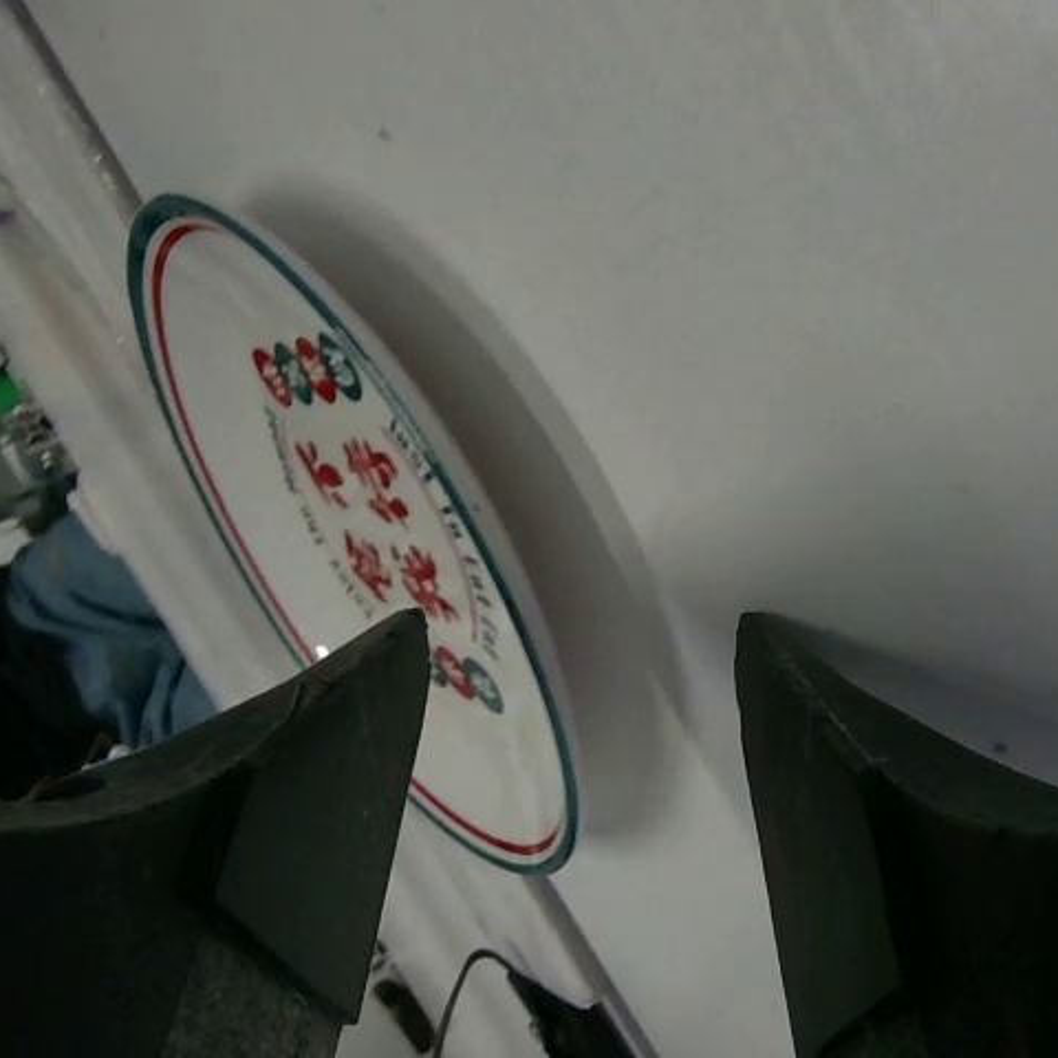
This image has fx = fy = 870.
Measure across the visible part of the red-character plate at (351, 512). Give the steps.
Actual size ≈ 18.3 cm
Opposite edges: (161, 198), (561, 865)
Size in the image = √((561 - 161)² + (865 - 198)²) = 778 px
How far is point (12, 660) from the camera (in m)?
0.96
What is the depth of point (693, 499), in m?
0.14
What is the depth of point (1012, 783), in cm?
7.7
